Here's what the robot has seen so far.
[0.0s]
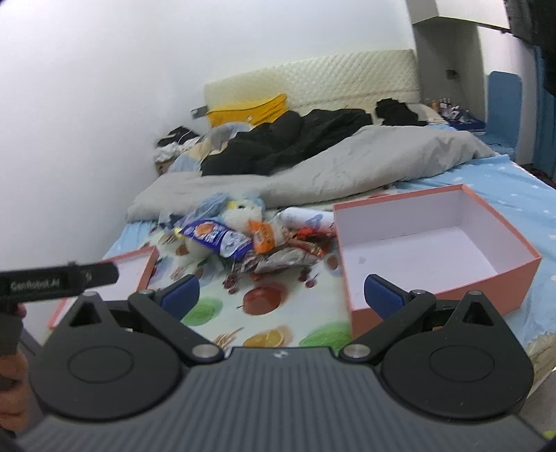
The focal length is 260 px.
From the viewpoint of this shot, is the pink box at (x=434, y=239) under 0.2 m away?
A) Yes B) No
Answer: B) No
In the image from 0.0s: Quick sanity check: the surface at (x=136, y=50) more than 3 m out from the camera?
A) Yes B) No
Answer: B) No
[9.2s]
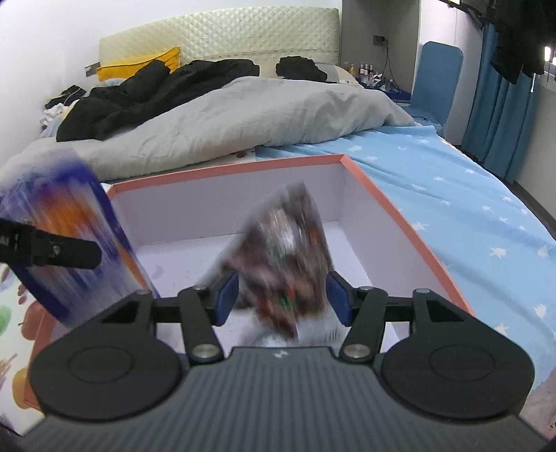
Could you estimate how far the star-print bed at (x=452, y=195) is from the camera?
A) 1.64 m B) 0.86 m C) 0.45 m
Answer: C) 0.45 m
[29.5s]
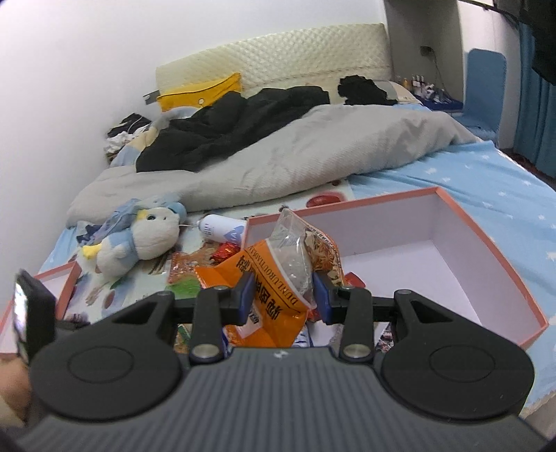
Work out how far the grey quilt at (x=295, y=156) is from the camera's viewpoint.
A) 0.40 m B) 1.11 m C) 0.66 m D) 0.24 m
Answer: C) 0.66 m
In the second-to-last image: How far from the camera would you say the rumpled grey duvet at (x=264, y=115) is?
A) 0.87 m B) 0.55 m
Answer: B) 0.55 m
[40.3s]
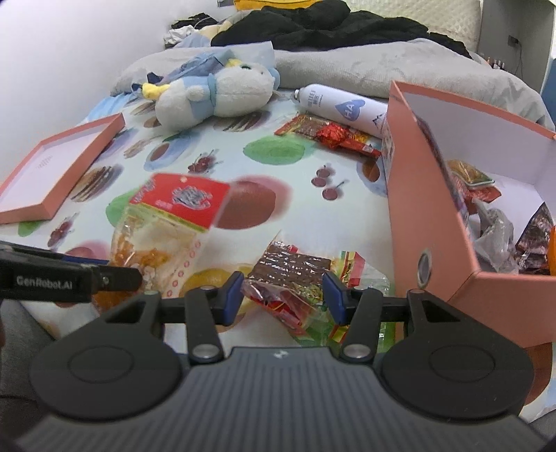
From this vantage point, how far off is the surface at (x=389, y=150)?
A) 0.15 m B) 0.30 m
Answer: B) 0.30 m
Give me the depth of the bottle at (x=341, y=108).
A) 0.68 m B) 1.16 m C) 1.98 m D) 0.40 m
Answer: D) 0.40 m
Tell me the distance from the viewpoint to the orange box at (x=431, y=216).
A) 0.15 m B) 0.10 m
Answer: A) 0.15 m
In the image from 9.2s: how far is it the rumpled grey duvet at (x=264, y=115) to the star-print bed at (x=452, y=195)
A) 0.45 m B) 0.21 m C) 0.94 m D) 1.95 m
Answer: A) 0.45 m
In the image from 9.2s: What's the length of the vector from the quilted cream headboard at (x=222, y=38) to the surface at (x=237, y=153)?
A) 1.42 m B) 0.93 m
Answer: A) 1.42 m
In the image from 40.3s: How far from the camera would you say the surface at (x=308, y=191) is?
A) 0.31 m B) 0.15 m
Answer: A) 0.31 m
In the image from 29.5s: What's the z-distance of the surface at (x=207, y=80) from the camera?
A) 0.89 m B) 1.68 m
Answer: B) 1.68 m
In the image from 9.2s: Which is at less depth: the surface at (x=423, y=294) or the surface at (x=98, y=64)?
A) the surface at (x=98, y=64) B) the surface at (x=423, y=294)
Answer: B) the surface at (x=423, y=294)
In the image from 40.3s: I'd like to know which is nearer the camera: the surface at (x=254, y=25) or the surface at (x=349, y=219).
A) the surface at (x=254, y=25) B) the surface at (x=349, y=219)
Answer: B) the surface at (x=349, y=219)
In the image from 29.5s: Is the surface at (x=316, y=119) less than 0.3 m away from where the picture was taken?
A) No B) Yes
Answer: A) No
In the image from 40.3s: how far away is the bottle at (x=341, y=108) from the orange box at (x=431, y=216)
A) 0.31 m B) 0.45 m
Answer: A) 0.31 m
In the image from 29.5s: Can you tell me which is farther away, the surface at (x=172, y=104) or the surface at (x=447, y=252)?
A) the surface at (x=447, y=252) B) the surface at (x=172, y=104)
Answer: B) the surface at (x=172, y=104)
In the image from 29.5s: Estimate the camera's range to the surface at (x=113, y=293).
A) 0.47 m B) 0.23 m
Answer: A) 0.47 m
